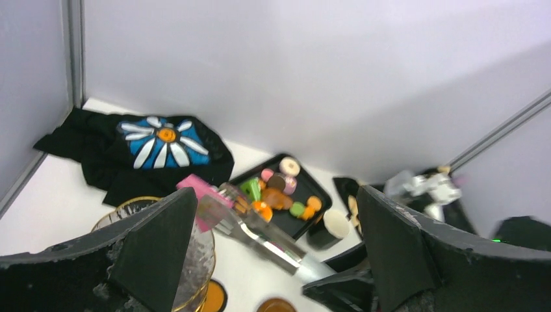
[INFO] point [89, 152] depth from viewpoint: 629 millimetres
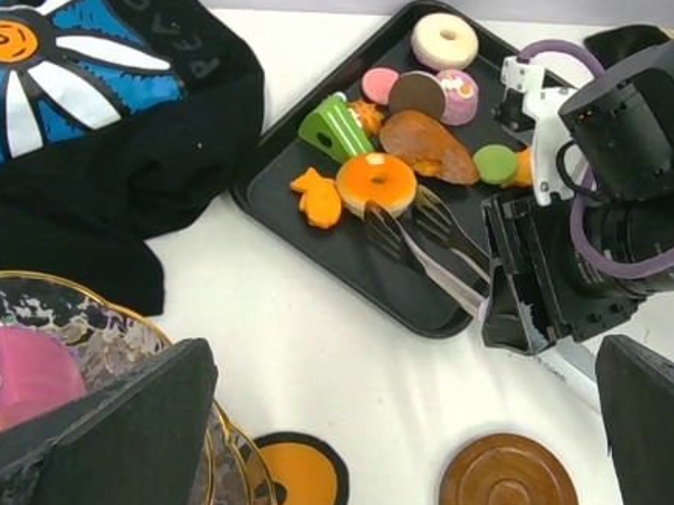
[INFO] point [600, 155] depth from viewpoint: 298 millimetres
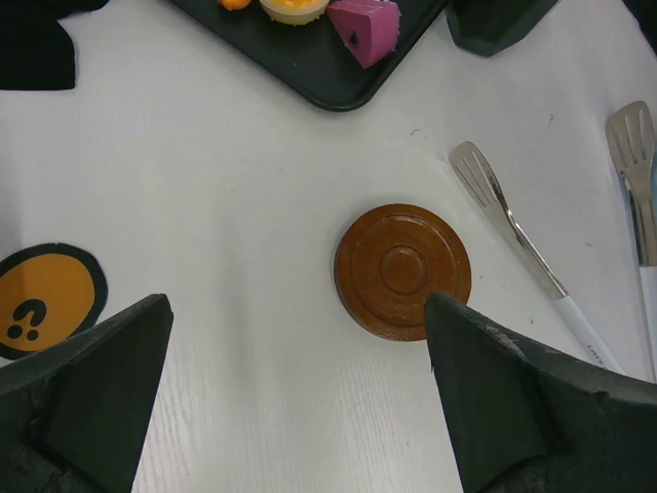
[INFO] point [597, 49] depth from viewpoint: 457 millimetres
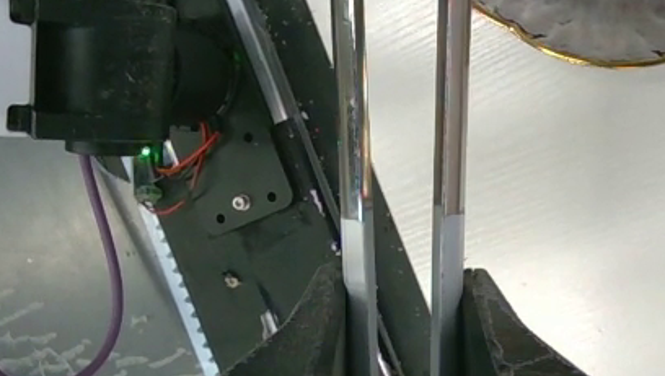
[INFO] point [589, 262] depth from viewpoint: 383 millimetres
